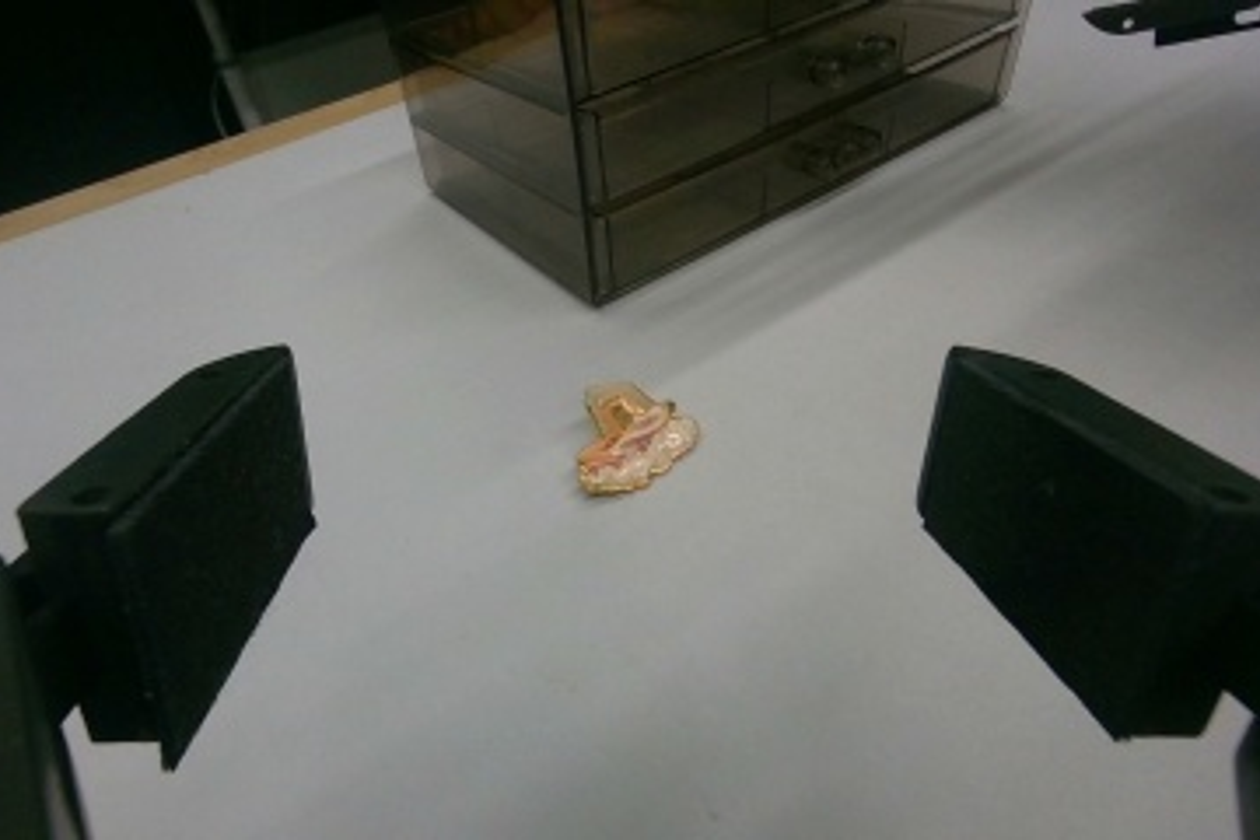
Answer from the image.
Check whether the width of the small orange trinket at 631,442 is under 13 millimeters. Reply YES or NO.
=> NO
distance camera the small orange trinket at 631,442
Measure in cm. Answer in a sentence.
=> The small orange trinket at 631,442 appears at a camera distance of 21.2 centimeters.
